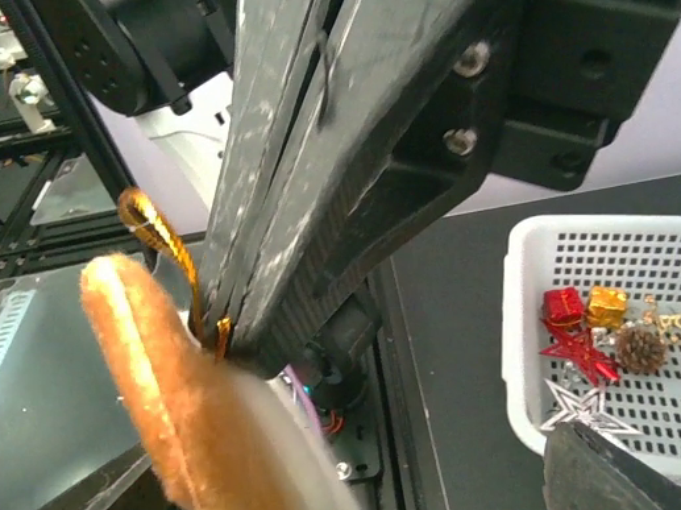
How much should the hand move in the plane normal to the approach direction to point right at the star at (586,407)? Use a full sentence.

The sideways and vertical offset from the gripper's axis to the star at (586,407) is 20.4 cm to the right and 25.0 cm down.

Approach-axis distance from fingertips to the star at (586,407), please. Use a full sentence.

In the gripper's forward direction, the gap from the tips to the star at (586,407) measures 30.4 cm.

